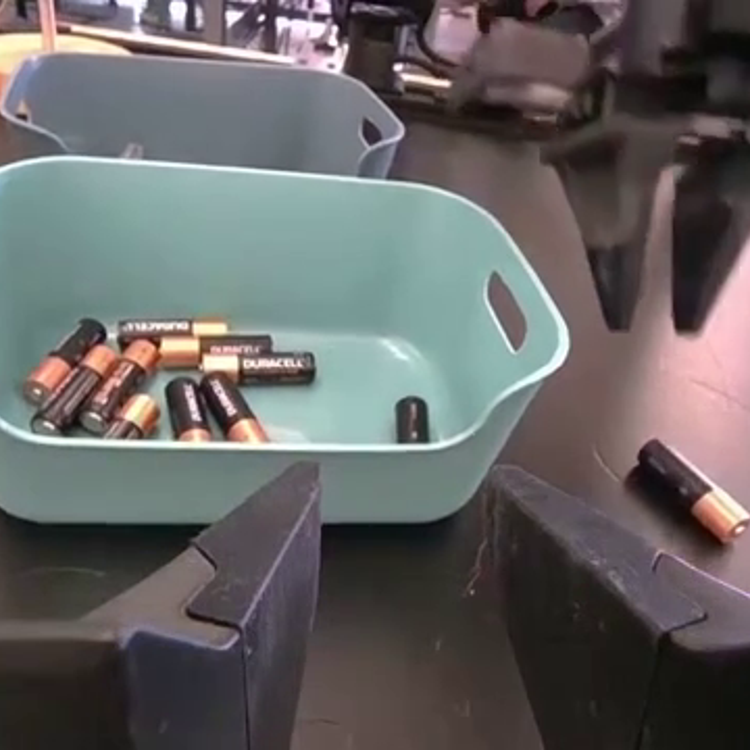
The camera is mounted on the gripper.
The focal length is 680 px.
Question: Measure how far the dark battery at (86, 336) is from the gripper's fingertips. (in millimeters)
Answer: The gap from the gripper tips to the dark battery at (86, 336) is around 251 millimeters.

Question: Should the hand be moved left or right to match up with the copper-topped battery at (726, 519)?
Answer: The copper-topped battery at (726, 519) lies to the gripper's right.

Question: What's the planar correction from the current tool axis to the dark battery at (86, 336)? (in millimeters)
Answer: The in-plane displacement from the gripper axis to the dark battery at (86, 336) amounts to 134 millimeters left and 32 millimeters down.

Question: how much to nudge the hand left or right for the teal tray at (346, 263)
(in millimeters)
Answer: The left-right offset of the teal tray at (346, 263) with respect to the end effector is 11 millimeters left.

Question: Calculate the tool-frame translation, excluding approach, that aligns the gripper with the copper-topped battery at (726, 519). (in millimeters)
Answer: Aligning the claw with the copper-topped battery at (726, 519) in the gripper frame takes 142 millimeters right and 88 millimeters down.

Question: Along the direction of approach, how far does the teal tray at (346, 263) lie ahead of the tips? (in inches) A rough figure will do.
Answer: Depth-wise, along the approach, the teal tray at (346, 263) lies in front of the fingers by 9 inches.

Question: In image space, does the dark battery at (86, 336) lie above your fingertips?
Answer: Yes.

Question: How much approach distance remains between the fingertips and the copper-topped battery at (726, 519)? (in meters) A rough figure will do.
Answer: In the pointing direction, the distance still to close between the jaws and the copper-topped battery at (726, 519) is 0.14 meters.

